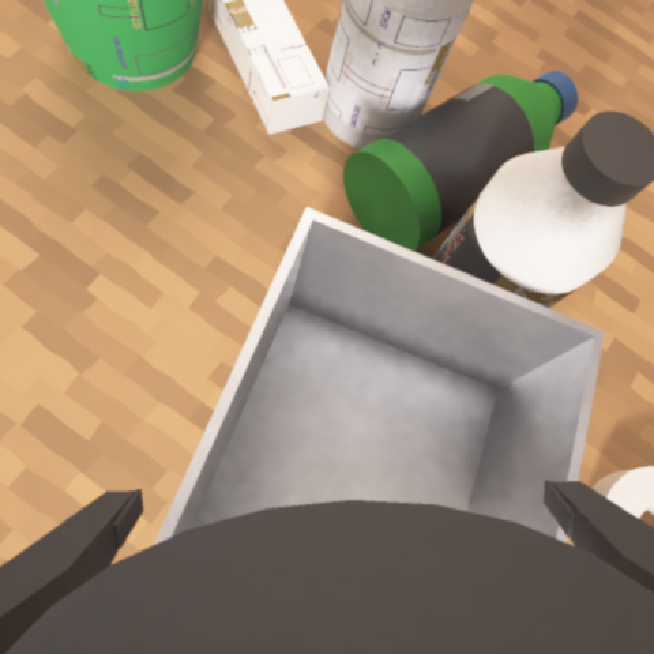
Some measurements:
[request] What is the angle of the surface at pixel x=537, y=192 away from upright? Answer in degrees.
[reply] 30 degrees
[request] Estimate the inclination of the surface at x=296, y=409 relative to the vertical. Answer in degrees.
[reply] 90 degrees
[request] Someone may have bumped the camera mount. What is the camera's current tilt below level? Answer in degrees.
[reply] 68 degrees
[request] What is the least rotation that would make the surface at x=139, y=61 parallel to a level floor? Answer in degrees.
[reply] 82 degrees
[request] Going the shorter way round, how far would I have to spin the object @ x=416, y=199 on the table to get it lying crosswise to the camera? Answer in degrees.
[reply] 38 degrees
